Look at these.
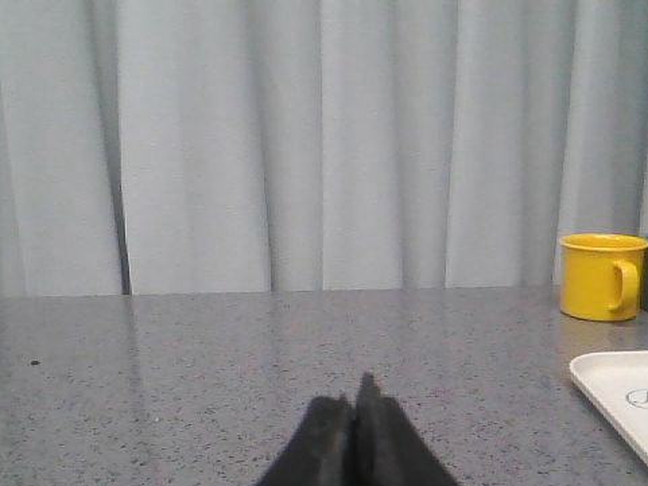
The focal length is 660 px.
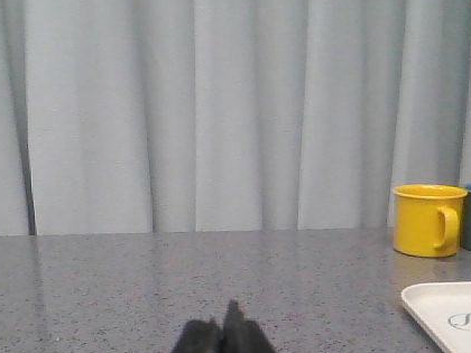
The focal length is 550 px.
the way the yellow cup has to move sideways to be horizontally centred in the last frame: left.
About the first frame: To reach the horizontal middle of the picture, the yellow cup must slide left.
